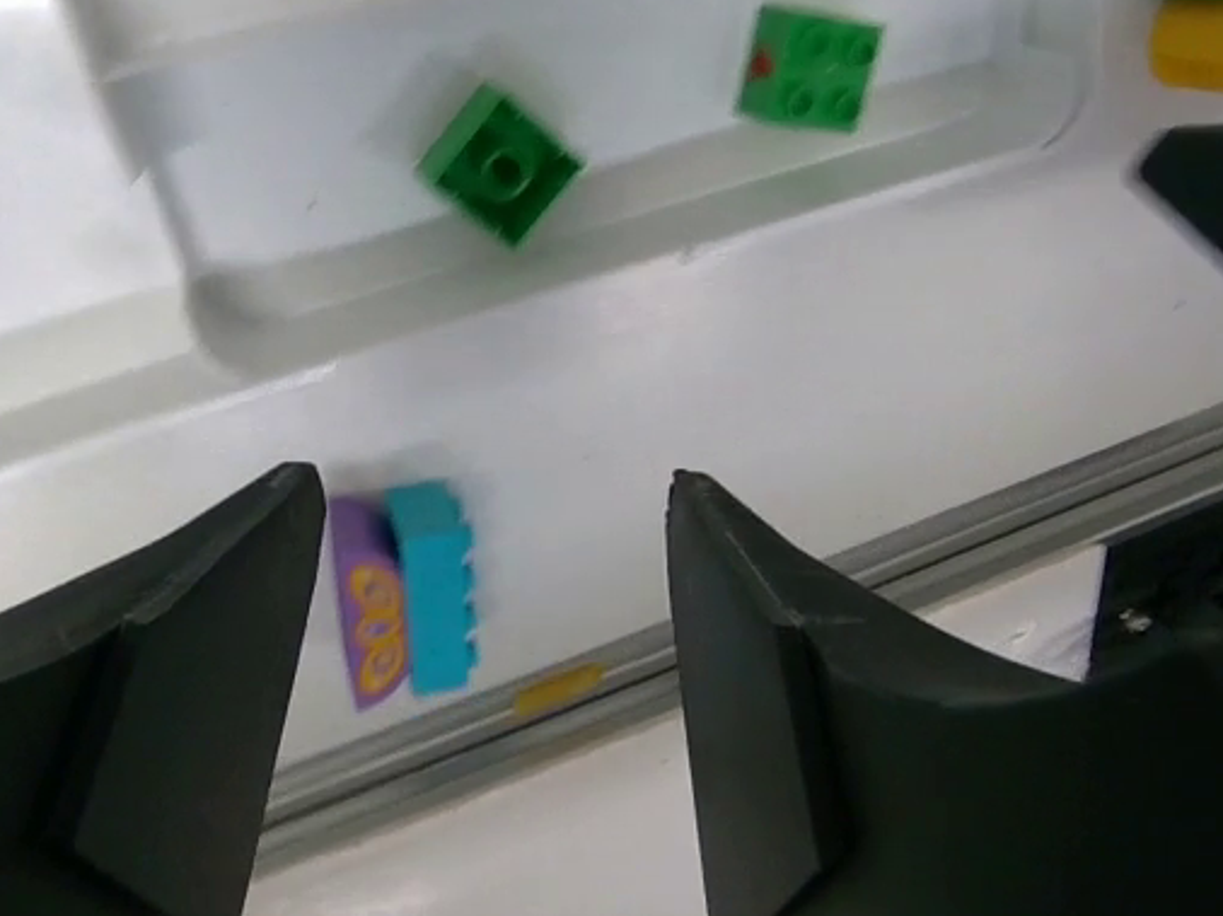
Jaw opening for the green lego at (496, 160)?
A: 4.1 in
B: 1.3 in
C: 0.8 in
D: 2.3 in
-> B
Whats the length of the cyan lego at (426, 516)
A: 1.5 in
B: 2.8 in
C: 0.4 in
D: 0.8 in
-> B
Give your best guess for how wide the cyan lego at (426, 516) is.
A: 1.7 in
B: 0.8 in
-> B
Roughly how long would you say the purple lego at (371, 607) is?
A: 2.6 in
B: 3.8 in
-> A
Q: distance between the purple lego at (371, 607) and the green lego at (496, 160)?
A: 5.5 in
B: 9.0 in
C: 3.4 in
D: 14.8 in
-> A
